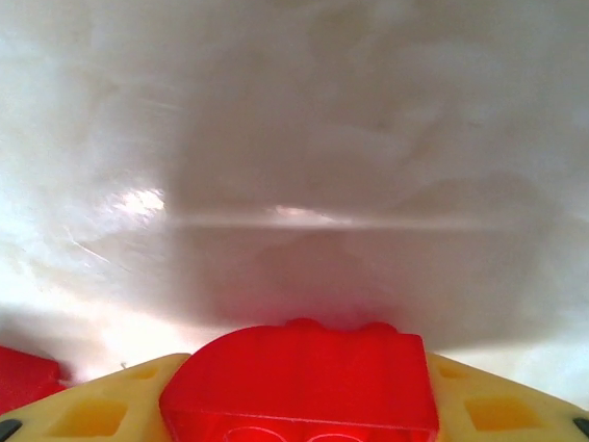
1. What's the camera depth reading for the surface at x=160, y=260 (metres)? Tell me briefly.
The surface at x=160, y=260 appears at a camera distance of 0.090 m.
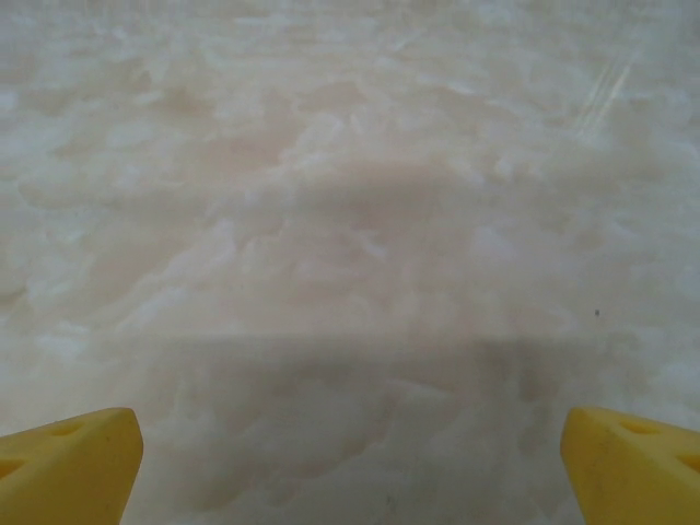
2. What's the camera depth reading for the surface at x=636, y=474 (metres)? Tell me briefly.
The surface at x=636, y=474 appears at a camera distance of 0.072 m.
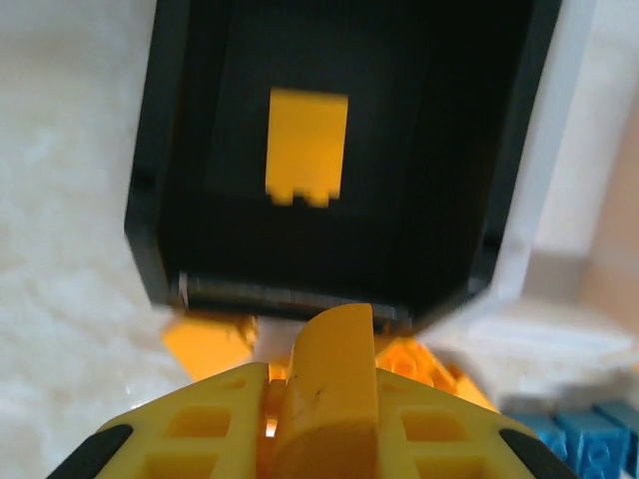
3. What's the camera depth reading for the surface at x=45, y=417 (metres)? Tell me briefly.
The surface at x=45, y=417 appears at a camera distance of 0.200 m.
